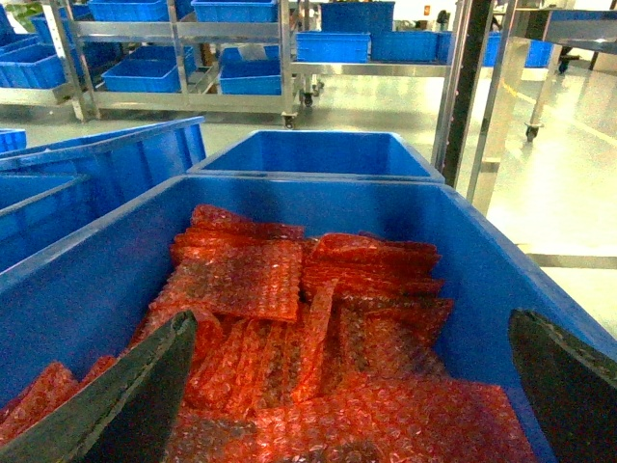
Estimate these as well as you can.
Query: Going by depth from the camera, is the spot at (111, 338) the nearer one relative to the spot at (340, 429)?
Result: no
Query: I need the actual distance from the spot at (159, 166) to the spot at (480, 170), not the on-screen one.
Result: 61.9 cm
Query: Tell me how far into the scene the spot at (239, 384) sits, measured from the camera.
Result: 27.1 cm
